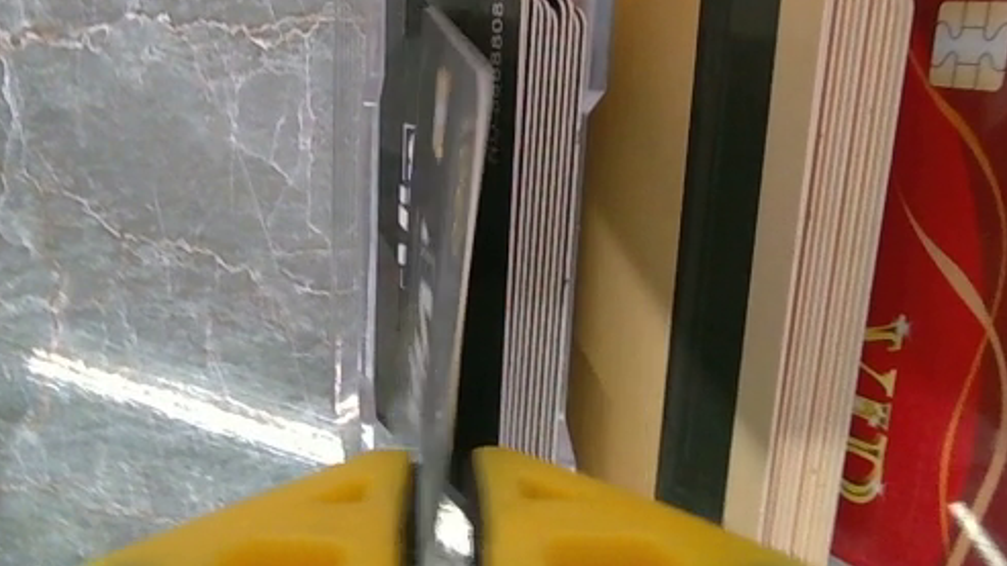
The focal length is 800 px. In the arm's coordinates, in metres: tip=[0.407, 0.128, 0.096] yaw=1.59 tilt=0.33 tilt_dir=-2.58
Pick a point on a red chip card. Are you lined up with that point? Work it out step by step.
Red chip card: at (987, 313)
Spot straight below the gripper: (509, 289)
Error right in the picture: about 0.065 m
Error up in the picture: about 0.017 m, ignoring height (the point only appears below the landing spot because of the viewpoint)
Picture right, in the arm's axes = (cos(yaw), sin(yaw)) = (cos(1.59), sin(1.59)) = (-0.019, 1.000)
Picture up, in the arm's axes = (-sin(yaw), cos(yaw)) = (-1.000, -0.019)
Move = error right * picture right + error up * picture up = 0.065 * (-0.019, 1.000) + 0.017 * (-1.000, -0.019) = (-0.018, 0.065) m
Target = tip + move = (0.407, 0.128) + (-0.018, 0.065) = (0.389, 0.193) m
Length of the move = sqrt((-0.018)^2 + 0.065^2) = 0.067 m
Lined up (within 0.02 m)? 0.067 >= 0.02, so no
